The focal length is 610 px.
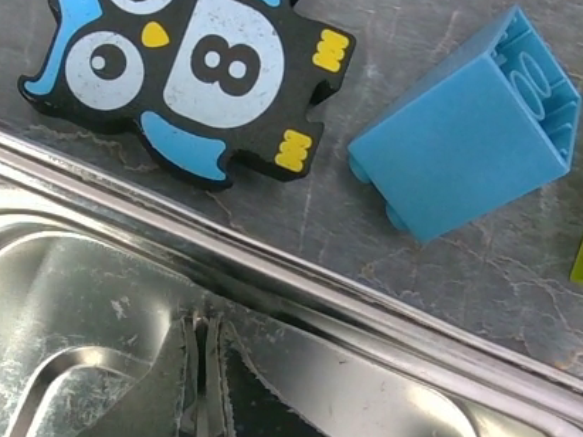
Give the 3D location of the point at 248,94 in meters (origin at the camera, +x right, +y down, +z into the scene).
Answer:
(-0.010, -0.028, 0.144)

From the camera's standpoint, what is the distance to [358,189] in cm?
16.9

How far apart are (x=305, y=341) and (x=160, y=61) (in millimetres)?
77

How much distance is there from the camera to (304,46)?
0.15m

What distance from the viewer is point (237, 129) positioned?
143mm

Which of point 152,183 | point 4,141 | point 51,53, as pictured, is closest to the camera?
point 4,141

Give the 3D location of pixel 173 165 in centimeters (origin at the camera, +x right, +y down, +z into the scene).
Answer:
(-2.7, -1.2, 14.1)

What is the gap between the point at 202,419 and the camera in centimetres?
8.5

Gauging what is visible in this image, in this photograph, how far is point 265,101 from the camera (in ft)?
0.48

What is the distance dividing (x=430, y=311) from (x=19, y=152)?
0.403 feet

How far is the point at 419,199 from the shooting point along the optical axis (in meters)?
0.15

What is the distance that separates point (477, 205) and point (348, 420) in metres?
0.06

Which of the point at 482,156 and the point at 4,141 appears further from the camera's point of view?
the point at 482,156

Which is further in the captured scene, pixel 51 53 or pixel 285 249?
pixel 285 249

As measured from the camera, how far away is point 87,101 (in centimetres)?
13.5

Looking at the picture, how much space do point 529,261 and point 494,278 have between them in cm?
1.2

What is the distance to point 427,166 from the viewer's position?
15.0cm

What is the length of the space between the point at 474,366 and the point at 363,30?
101mm

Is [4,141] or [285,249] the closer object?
[4,141]

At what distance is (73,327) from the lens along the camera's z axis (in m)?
0.15

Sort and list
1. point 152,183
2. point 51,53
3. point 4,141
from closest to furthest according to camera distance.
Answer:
1. point 4,141
2. point 51,53
3. point 152,183

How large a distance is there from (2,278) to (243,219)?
63mm

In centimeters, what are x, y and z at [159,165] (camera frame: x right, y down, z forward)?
(-3.2, -1.3, 14.7)
